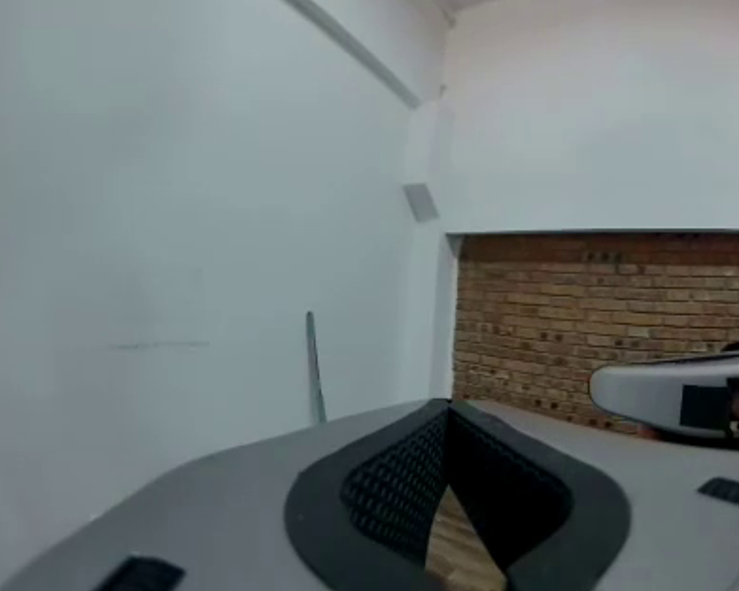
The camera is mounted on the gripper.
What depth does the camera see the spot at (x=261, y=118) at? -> approximately 810 millimetres
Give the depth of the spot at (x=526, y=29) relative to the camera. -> approximately 1041 millimetres
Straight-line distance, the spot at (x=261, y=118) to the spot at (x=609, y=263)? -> approximately 1485 millimetres
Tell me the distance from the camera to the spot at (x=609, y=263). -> approximately 971 millimetres
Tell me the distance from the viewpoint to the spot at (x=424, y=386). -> approximately 1420 millimetres
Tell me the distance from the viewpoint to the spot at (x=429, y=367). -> approximately 1401 millimetres
